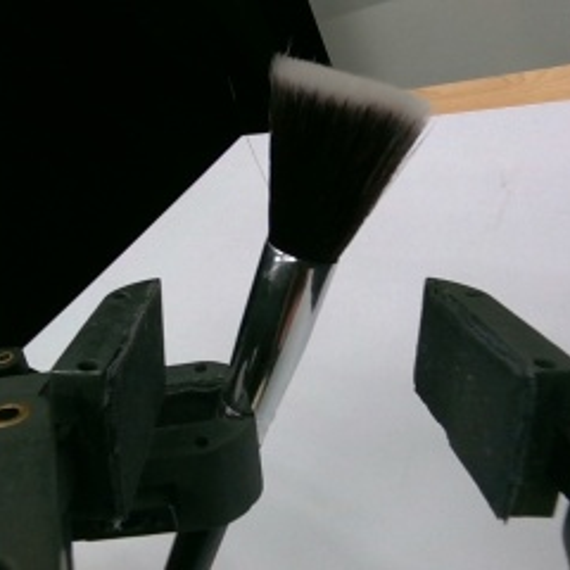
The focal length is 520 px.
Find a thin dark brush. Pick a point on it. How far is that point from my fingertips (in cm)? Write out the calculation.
Where the fingertips would meet: pixel (289, 314), depth ≈ 11.2 cm
Thin dark brush: pixel (347, 122), depth ≈ 8.3 cm
Forward = object depth - fingertip depth = 8.3 - 11.2 = -2.9 cm
Right of the fingertips ≈ 0.7 cm
Down from the fingertips ≈ -3.3 cm
Total distance = √(forward² + right² + down²) = √((-2.9)² + 0.7² + (-3.3)²) = 4.4 cm
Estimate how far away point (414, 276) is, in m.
0.316
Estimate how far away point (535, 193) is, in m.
0.318
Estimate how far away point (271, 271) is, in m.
0.101
